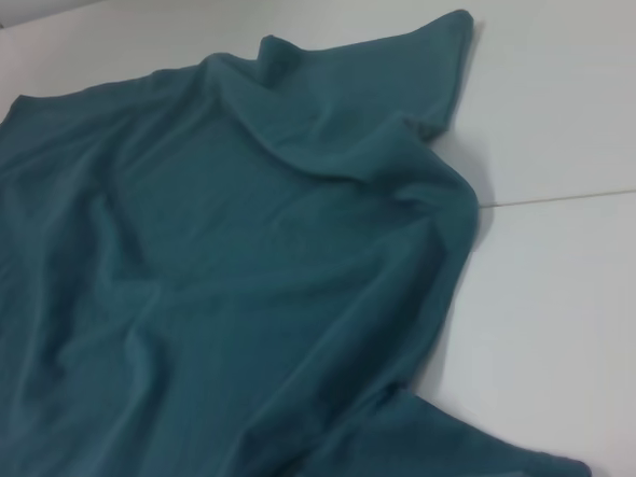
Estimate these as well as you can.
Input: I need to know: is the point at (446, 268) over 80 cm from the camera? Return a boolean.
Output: False
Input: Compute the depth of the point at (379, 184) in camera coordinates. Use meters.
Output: 0.38 m
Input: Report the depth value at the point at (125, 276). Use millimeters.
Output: 404 mm
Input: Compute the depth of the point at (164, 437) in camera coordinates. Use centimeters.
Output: 30 cm
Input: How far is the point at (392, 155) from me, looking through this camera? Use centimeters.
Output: 36 cm
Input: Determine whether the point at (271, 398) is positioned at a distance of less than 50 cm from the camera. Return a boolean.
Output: True
